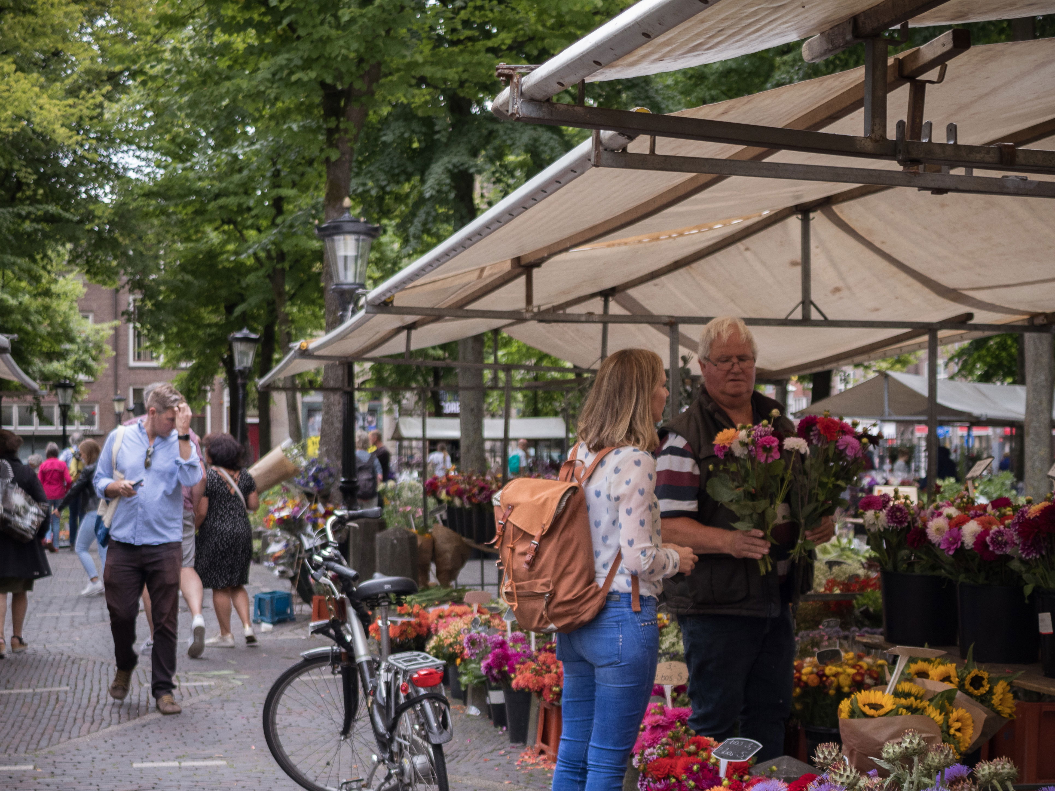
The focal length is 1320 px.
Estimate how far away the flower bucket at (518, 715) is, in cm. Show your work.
Edges: (516, 690), (516, 743)
Real size ≈ 30.3 cm
Apparent size = 743 - 690 = 53 px
Depth = focal length × real size / apparent size = 1320 × 30.3 / 53 = 754.6 cm
